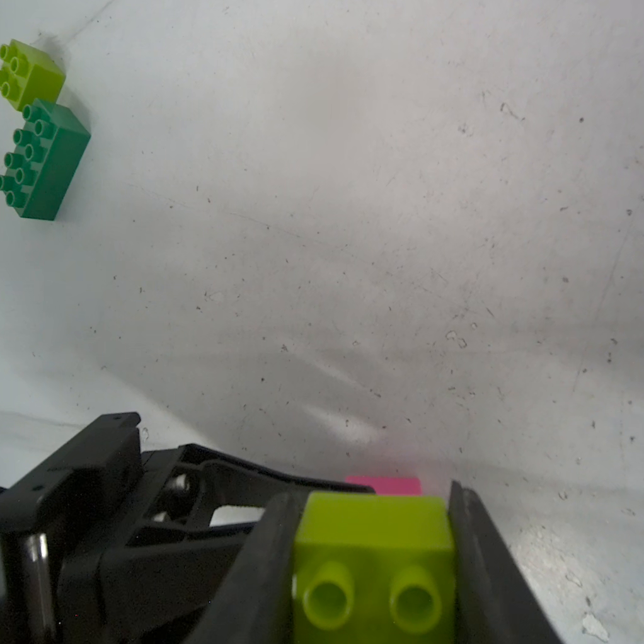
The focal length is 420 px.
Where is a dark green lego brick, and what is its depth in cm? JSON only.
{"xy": [50, 140], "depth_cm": 25.7}
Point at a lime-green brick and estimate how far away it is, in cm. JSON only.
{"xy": [373, 592], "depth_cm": 7.4}
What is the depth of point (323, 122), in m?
0.193
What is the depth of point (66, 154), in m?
0.265
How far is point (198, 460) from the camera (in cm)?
16.1
